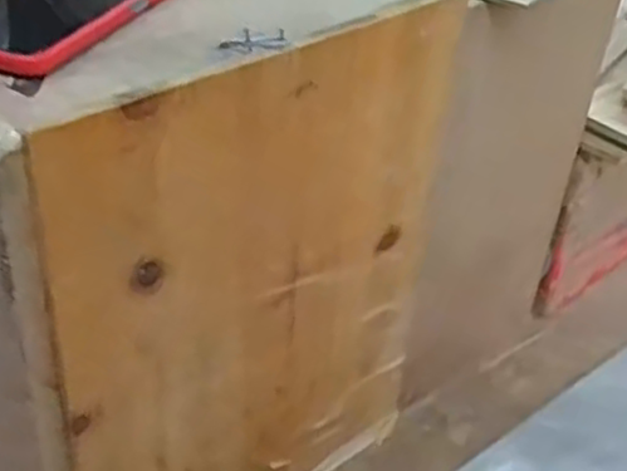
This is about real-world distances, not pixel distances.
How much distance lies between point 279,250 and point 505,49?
203 millimetres

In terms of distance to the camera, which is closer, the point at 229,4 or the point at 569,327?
the point at 229,4

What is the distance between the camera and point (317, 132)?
472 mm

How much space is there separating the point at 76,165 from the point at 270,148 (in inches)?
4.52

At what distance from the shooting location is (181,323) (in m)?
0.487

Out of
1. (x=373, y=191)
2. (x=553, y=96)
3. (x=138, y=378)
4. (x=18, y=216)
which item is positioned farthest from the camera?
(x=553, y=96)

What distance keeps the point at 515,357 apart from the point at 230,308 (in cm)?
37.3

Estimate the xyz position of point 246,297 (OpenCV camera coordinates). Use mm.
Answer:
(-40, 37, 510)

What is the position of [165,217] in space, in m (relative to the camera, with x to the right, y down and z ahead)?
(-0.075, -0.009, 0.431)

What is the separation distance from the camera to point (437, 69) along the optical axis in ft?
1.735

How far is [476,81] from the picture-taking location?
0.567 meters

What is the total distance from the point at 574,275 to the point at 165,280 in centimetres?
51.7

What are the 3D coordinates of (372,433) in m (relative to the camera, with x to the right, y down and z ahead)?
(0.047, 0.162, 0.708)

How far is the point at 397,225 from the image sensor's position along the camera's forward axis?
1.925ft

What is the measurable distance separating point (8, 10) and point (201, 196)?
180 millimetres

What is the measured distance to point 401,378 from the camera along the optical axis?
700 millimetres

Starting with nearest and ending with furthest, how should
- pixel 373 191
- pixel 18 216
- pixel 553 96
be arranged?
pixel 18 216, pixel 373 191, pixel 553 96

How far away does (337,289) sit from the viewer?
0.575m

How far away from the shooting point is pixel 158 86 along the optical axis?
39.5 cm

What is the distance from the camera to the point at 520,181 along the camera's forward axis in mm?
675

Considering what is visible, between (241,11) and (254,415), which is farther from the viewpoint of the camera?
(254,415)

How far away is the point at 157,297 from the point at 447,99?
227 millimetres

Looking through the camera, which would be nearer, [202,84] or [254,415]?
[202,84]
